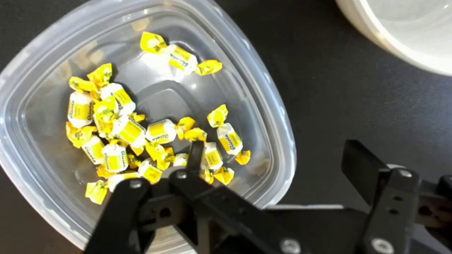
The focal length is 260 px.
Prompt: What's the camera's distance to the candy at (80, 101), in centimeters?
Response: 20.4

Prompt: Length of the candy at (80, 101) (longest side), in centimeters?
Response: 2.8

